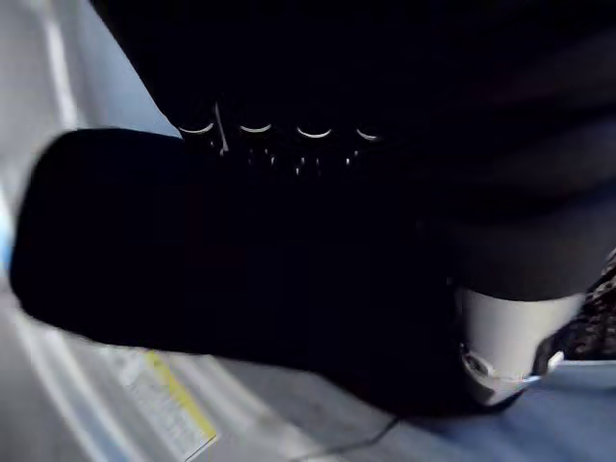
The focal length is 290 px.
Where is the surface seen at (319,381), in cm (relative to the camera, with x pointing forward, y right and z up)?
(14.3, 0.2, -6.9)

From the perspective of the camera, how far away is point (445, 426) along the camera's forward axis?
0.15 meters

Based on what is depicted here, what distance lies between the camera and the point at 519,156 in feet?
0.19

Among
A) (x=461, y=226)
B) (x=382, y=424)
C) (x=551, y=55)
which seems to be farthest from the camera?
(x=382, y=424)

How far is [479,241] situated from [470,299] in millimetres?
23

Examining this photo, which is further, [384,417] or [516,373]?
[384,417]

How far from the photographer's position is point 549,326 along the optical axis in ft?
0.26

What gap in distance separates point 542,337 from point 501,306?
1.5cm

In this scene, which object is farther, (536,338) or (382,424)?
(382,424)

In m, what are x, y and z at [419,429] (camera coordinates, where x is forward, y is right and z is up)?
(0.149, 0.053, -0.096)

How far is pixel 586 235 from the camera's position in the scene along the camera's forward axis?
0.06 metres

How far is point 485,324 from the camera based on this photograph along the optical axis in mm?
85

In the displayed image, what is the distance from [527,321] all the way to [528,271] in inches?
0.72

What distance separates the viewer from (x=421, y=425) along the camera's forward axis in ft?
0.50

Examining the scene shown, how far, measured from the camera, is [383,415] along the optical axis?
156 millimetres

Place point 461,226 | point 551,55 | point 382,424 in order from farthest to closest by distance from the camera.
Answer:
point 382,424 → point 461,226 → point 551,55

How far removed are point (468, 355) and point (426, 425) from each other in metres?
0.08

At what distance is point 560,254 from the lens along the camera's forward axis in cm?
6.4

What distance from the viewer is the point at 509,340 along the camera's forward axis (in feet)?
0.28

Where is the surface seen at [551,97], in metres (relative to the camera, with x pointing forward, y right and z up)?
(0.052, 0.043, 0.026)
